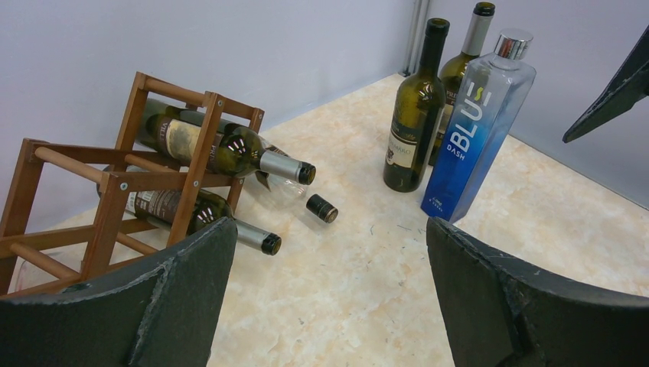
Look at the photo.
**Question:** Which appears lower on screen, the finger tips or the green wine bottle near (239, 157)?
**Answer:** the finger tips

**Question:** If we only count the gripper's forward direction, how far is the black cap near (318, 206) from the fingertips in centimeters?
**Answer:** 23.4 centimetres

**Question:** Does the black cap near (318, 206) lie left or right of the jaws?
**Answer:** left

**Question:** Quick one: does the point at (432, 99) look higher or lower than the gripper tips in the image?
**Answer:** higher

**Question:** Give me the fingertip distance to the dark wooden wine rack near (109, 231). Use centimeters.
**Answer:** 27.3 centimetres

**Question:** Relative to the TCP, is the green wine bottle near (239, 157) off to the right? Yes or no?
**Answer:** no

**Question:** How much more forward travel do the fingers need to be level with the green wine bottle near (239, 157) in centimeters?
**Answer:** 22.8 centimetres

